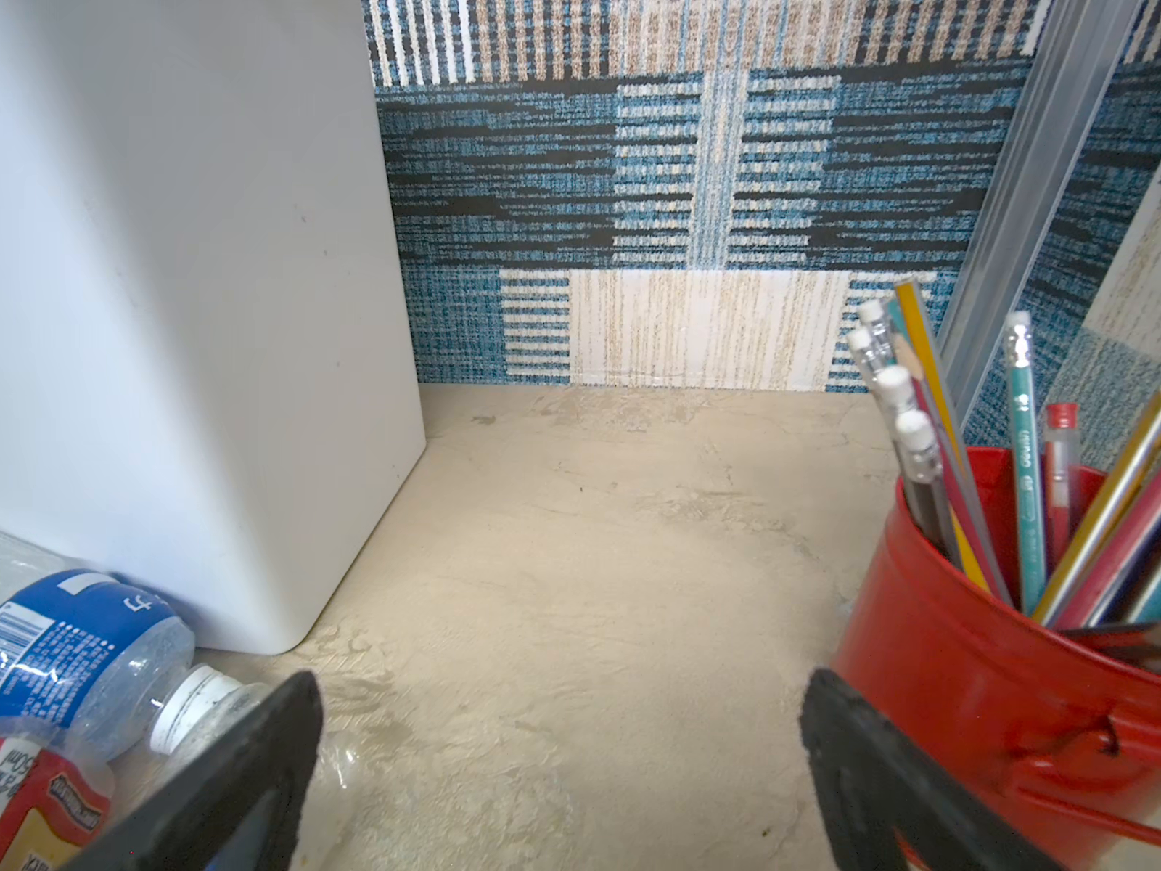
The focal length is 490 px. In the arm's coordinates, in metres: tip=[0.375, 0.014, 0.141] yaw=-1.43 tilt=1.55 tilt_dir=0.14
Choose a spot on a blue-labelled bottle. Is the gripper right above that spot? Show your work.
Blue-labelled bottle: at (63, 655)
Spot straight below the gripper: below the image
Offset right in the image ≈ -0.188 m
Offset up in the image ≈ 0.069 m
Image right, in the arm's axes = (cos(yaw), sin(yaw)) = (cos(-1.43), sin(-1.43)) = (0.140, -0.990)
Image up, in the arm's axes = (-sin(yaw), cos(yaw)) = (0.990, 0.140)
Move = offset right × image right + offset up × image up = -0.188 × (0.140, -0.990) + 0.069 × (0.990, 0.140) = (0.042, 0.196) m
Goal = tip + move = (0.375, 0.014) + (0.042, 0.196) = (0.417, 0.210) m
Distance to move = √(0.042² + 0.196²) = 0.200 m
Lined up (within 0.02 m)? 0.200 ≥ 0.02, so no
